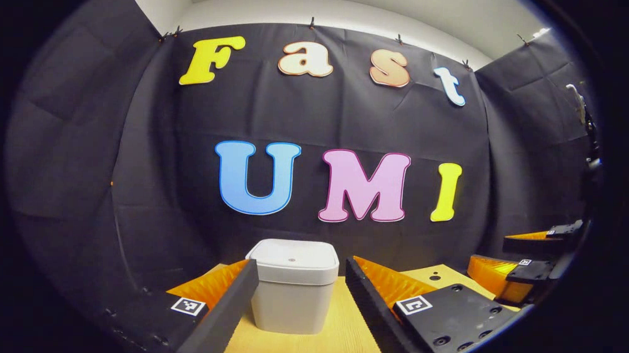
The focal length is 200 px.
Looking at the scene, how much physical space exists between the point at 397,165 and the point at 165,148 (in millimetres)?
980

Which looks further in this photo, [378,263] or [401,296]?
[378,263]

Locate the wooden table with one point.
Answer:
(335, 348)

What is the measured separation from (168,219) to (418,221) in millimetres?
1122

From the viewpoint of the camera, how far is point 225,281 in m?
0.100

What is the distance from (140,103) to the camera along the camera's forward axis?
56.7 centimetres

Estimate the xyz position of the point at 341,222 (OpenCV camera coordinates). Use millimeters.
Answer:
(110, 208, 773)

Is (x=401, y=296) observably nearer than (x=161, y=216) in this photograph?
Yes

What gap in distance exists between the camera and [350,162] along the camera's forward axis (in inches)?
29.33

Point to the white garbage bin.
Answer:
(293,295)

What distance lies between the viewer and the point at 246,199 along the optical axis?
2.407ft

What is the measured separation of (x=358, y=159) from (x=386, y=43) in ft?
2.275

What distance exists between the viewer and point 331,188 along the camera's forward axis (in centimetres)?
75.3

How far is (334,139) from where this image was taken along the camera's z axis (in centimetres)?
74.2

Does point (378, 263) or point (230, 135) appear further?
point (378, 263)

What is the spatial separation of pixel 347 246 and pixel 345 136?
0.513 meters

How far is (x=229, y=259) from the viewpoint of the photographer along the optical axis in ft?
2.583

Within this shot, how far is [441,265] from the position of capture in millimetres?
825

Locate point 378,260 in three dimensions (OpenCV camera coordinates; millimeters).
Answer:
(297, 437, 808)
